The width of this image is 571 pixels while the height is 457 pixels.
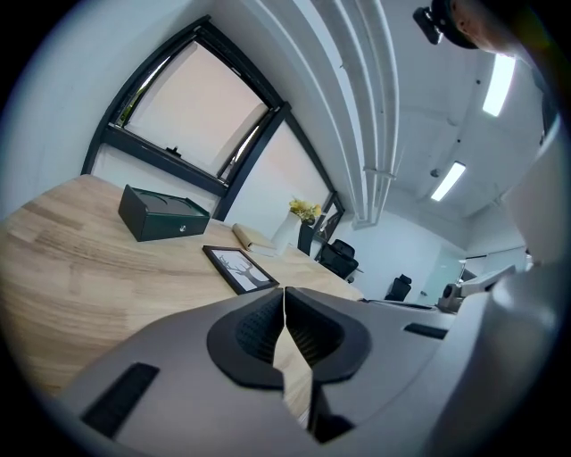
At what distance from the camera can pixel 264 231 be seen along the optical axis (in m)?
1.445

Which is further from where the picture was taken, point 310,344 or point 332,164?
point 332,164

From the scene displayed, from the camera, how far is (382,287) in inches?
109.36

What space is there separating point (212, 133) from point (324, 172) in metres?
1.444

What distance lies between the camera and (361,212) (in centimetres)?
304.7

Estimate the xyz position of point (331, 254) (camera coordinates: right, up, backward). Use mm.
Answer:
(602, -374, -1653)

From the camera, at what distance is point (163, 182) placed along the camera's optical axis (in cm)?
62.5

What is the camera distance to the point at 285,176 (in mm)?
1343

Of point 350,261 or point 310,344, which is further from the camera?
point 350,261

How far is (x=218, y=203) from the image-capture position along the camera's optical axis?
36.78 inches

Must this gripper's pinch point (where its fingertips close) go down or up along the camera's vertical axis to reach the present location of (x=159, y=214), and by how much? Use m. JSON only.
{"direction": "up", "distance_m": 0.078}

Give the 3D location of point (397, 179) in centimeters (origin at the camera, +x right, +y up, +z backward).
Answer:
(287.1, 117.0, -273.3)

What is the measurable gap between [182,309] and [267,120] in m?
1.176

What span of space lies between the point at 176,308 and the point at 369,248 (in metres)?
3.947

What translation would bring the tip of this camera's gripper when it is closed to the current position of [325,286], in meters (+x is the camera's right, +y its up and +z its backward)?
(0.182, -0.233, -0.474)

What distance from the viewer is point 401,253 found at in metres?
2.771

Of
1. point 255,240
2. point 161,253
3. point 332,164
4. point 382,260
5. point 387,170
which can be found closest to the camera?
point 161,253

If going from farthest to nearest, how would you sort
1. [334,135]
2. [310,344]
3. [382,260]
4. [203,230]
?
1. [382,260]
2. [334,135]
3. [203,230]
4. [310,344]

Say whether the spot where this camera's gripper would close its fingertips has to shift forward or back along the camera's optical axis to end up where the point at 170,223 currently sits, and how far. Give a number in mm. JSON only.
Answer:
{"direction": "forward", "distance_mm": 161}

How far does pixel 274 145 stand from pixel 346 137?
75.8cm

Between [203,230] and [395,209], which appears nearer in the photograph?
[203,230]

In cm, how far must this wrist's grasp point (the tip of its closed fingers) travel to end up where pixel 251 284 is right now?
23.3

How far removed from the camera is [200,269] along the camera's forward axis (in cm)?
26.4

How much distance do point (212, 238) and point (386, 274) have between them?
3.893 meters

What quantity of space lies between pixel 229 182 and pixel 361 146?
1.397 m

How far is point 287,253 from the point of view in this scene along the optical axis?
83.3 cm

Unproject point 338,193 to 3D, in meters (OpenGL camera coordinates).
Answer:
(0.973, 0.587, -2.290)
